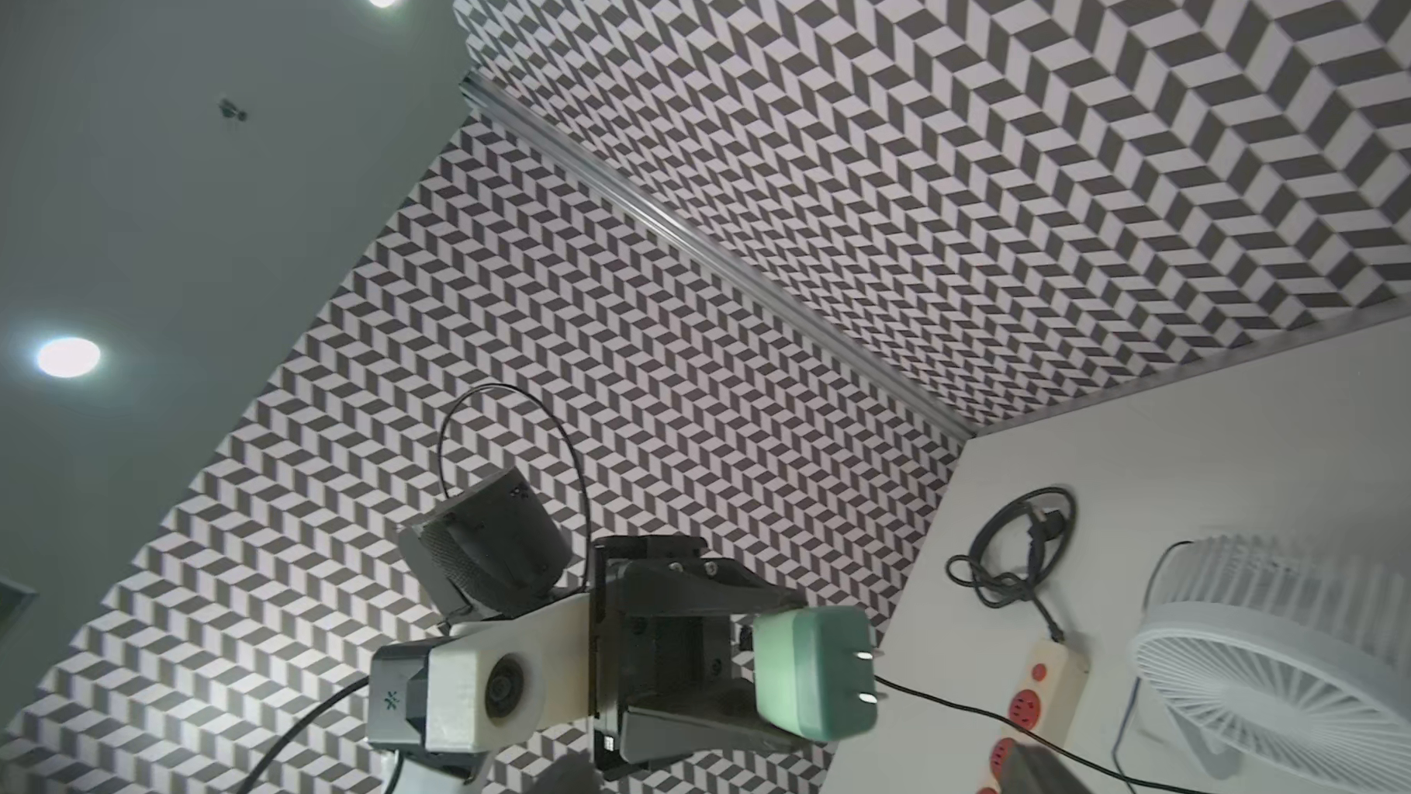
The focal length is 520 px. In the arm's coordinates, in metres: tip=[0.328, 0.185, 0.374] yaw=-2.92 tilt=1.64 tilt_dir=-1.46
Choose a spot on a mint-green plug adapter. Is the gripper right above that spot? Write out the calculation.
Mint-green plug adapter: at (806, 677)
Going straight down, the gripper lands: below the image
Offset right in the image ≈ -0.029 m
Offset up in the image ≈ 0.076 m
Image right, in the arm's axes = (cos(yaw), sin(yaw)) = (cos(-2.92), sin(-2.92)) = (-0.976, -0.220)
Image up, in the arm's axes = (-sin(yaw), cos(yaw)) = (0.220, -0.976)
Move = offset right × image right + offset up × image up = -0.029 × (-0.976, -0.220) + 0.076 × (0.220, -0.976) = (0.045, -0.068) m
Target = tip + move = (0.328, 0.185) + (0.045, -0.068) = (0.373, 0.117) m
Distance to move = √(0.045² + (-0.068)²) = 0.082 m
Lined up (within 0.02 m)? 0.082 ≥ 0.02, so no
